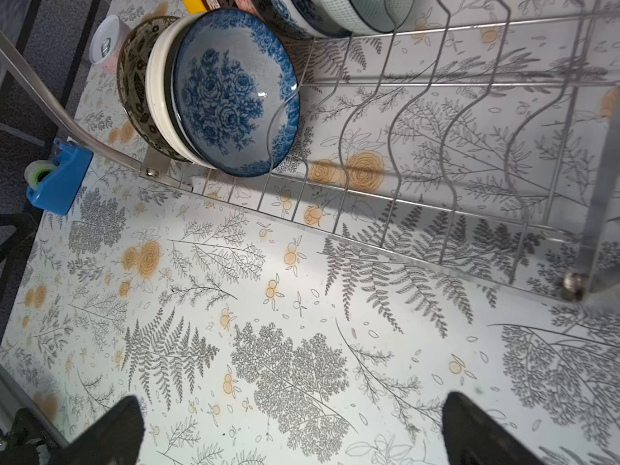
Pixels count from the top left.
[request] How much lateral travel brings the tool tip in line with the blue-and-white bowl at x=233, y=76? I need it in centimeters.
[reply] 5.6 cm to the left
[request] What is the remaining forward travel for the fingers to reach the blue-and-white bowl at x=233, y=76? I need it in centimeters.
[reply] About 25.4 cm
